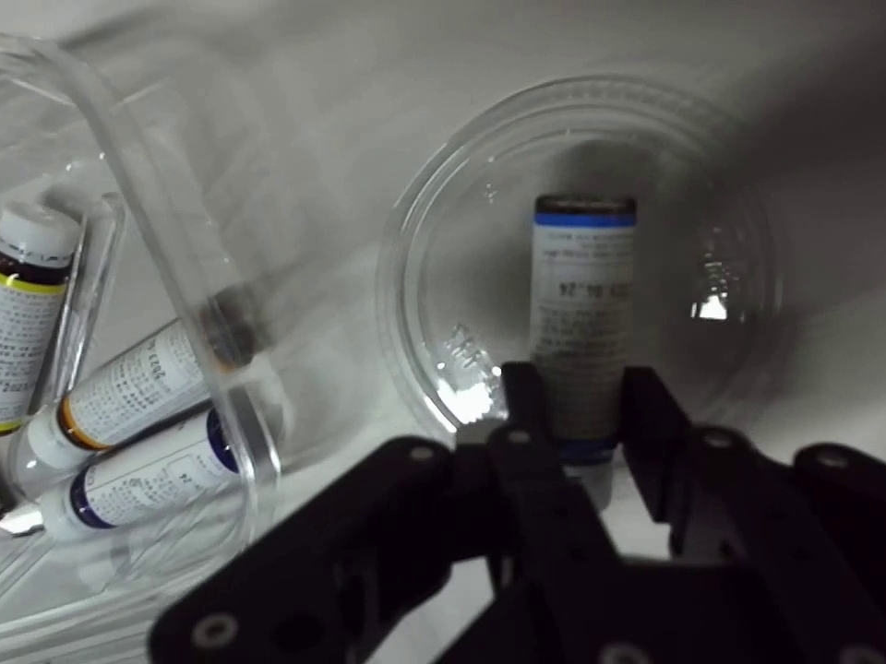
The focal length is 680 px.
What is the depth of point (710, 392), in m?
0.209
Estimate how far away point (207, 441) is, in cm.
21.8
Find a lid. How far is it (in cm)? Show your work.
Position in the image: (39, 231)
Edges: (27, 261), (47, 208)
Apparent span = sqrt((47 - 27)^2 + (261 - 208)^2) = 57 px
True span: about 1.9 cm
Distance = focal length * true span / apparent span = 680 * 1.9 / 57 = 22.7 cm
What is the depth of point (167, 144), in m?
0.221
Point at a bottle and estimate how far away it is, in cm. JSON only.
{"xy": [18, 296], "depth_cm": 21.6}
